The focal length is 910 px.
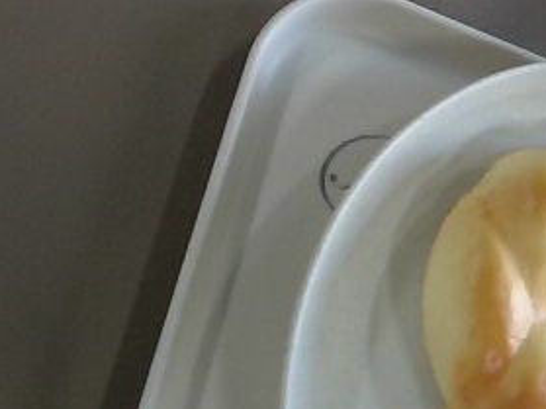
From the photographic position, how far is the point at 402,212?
10.20 inches

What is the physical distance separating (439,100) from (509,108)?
0.077 ft

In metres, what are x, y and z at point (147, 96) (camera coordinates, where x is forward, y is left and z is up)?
(0.259, 0.036, 0.031)

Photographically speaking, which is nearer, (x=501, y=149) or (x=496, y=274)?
(x=496, y=274)

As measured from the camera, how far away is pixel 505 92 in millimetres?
260

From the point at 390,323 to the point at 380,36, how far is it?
8.7 cm

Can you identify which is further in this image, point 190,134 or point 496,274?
point 190,134

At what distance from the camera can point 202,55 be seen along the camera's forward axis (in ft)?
0.867

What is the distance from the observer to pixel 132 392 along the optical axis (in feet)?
0.811

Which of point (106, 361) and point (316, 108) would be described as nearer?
point (106, 361)

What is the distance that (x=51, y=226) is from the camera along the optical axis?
0.817 feet

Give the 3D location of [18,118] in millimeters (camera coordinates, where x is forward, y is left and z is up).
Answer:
(251, 70, 24)

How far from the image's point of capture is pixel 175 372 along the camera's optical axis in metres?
0.250

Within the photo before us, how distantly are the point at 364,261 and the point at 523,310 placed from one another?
4.5cm

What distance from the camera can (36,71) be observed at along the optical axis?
254 mm

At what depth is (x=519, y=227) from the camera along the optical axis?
0.239 metres

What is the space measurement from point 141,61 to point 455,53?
97mm

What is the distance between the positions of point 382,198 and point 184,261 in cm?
5.8

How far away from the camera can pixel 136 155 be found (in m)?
0.257

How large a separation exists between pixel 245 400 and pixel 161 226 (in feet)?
0.173

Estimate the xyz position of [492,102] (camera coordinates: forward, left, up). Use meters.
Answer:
(0.260, -0.063, 0.029)
